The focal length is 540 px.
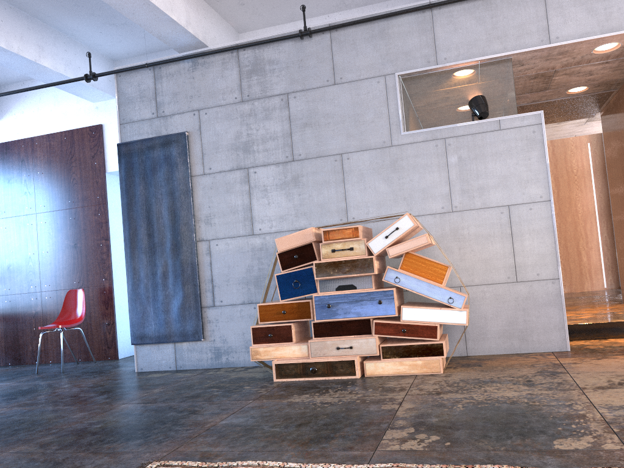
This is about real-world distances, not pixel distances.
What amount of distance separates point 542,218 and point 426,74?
1753 millimetres

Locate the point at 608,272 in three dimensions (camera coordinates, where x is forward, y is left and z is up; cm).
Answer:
(914, -463, -46)

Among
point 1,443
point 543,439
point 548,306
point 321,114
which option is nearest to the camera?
point 543,439

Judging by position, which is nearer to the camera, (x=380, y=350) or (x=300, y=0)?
(x=380, y=350)

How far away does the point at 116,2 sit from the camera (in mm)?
4850

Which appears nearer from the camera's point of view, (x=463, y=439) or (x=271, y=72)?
(x=463, y=439)

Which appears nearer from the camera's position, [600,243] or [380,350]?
[380,350]

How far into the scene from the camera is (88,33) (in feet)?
21.0

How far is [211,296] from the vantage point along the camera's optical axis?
5.63 metres

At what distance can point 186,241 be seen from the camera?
5683mm

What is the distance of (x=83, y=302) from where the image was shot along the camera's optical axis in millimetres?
6871

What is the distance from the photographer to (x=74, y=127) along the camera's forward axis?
7.39m

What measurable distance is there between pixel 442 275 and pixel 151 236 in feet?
10.5

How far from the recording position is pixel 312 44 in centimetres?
542

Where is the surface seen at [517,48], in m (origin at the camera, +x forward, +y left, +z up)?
(4.90, -1.65, 1.79)

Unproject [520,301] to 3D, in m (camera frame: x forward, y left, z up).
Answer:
(4.84, -1.67, -0.50)

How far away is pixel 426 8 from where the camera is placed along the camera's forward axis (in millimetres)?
5030

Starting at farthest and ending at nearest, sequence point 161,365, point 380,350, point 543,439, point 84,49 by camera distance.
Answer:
point 84,49 > point 161,365 > point 380,350 > point 543,439

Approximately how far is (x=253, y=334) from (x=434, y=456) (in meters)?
2.62

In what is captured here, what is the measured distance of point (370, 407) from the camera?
3413 millimetres

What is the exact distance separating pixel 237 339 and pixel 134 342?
46.7 inches

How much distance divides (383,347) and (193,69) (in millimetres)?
3582

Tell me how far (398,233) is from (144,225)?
296cm
